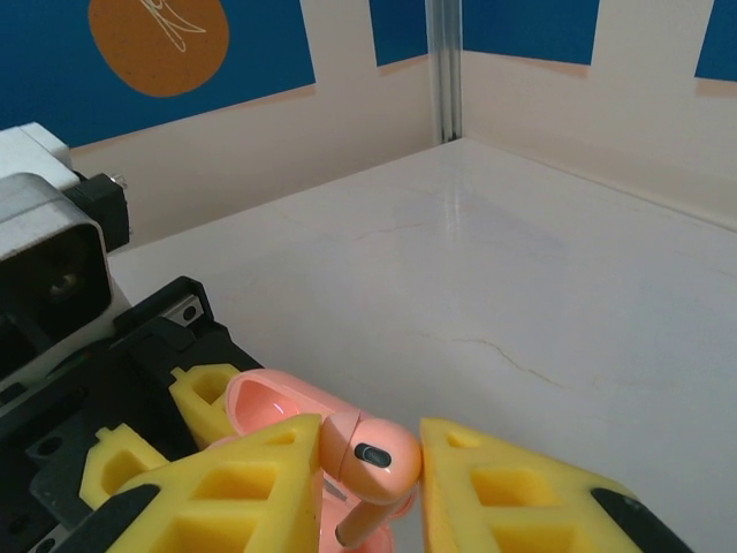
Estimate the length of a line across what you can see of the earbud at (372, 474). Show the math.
Physical span ≈ 1.6 cm
Opposite edges: (340, 481), (421, 465)
Span in pixels = √((421 − 340)² + (481 − 465)²) = 83 px
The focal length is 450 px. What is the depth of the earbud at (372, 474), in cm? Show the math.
Distance = focal length × physical span / span in pixels = 450 × 1.6 / 83 = 8.7 cm
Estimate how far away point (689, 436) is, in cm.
28.0
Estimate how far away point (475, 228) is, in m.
0.518
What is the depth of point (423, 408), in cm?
32.6
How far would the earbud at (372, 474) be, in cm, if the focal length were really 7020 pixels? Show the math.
Distance = focal length × physical span / span in pixels = 7020 × 1.6 / 83 = 135.3 cm
